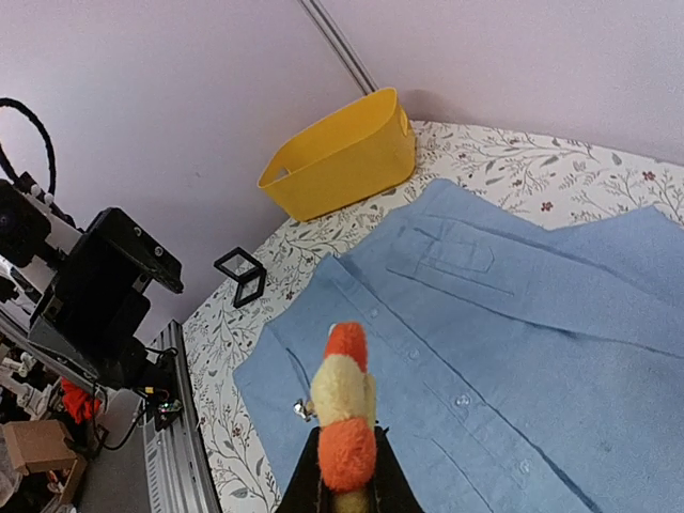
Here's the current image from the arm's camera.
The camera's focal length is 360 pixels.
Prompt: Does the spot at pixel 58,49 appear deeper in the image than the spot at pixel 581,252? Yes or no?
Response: Yes.

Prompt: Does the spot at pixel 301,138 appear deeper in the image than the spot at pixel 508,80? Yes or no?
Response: Yes.

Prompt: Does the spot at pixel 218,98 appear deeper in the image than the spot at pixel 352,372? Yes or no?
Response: Yes.

